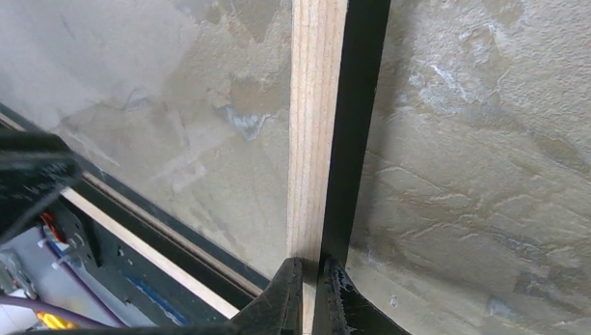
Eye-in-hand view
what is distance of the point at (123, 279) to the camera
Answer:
37.0 cm
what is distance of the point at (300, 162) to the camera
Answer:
12.1 cm
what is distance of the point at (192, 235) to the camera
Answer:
23.6 cm
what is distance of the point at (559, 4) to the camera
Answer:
8.1 cm
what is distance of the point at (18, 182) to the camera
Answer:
17.3 cm
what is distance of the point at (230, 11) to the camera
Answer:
13.8 cm
